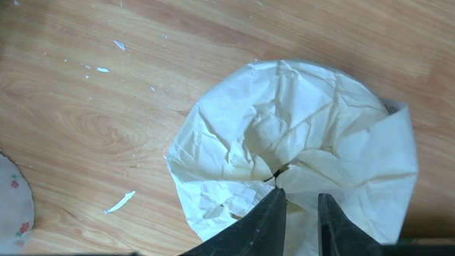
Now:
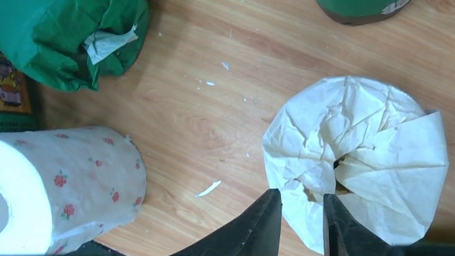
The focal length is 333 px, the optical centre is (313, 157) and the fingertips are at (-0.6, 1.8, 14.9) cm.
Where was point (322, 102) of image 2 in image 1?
[248, 98]
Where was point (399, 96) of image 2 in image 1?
[351, 86]
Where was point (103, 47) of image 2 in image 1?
out of view
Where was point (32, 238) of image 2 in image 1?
out of view
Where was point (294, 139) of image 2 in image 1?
[214, 151]
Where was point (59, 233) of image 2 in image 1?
out of view
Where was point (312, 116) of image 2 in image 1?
[235, 118]
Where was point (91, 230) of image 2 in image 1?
out of view
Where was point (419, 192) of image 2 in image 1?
[389, 210]
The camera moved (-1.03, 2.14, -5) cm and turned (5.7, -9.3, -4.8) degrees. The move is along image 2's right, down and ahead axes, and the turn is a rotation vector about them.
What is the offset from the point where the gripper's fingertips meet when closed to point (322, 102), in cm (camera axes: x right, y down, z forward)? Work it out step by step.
Match in image 1: (248, 98)
Lens distortion: small
Corrected for the turn = (248, 98) rotated by (-5.7, 9.3, 4.8) degrees = (307, 130)
Parallax in y = 130 - 102 = 28 px
Pixels from centre = 130 - 157 = -27 px
Depth = (focal length * move down - pixels from centre * move ahead) / parallax = (333 * 2.14 - (-27) * (-5)) / 28 = (712.62 - 135) / 28 = 577.62 / 28 = 20.6 cm
Right of the camera = (x - centre x) * depth / focal length = (322 - 313) * 20.6 / 333 = 0.6 cm
Down from the camera = (y - centre y) * depth / focal length = (102 - 157) * 20.6 / 333 = -3.4 cm
Offset = (right, down, depth) - fingertips = (0.6, -3.4, 20.6) - (-0.6, 1.8, 14.9) = (1.2, -5.2, 5.7) cm
Between the fingers? no
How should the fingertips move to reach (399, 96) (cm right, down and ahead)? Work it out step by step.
Match in image 1: (351, 86)
Lens distortion: small
Corrected for the turn = (351, 86) rotated by (-5.7, 9.3, 4.8) degrees = (411, 124)
Parallax in y = 124 - 96 = 28 px
Pixels from centre = 124 - 157 = -33 px
Depth = (focal length * move down - pixels from centre * move ahead) / parallax = (333 * 2.14 - (-33) * (-5)) / 28 = (712.62 - 165) / 28 = 547.62 / 28 = 19.6 cm
Right of the camera = (x - centre x) * depth / focal length = (399 - 313) * 19.6 / 333 = 5.1 cm
Down from the camera = (y - centre y) * depth / focal length = (96 - 157) * 19.6 / 333 = -3.6 cm
Offset = (right, down, depth) - fingertips = (5.1, -3.6, 19.6) - (-0.6, 1.8, 14.9) = (5.7, -5.4, 4.7) cm
Between the fingers? no
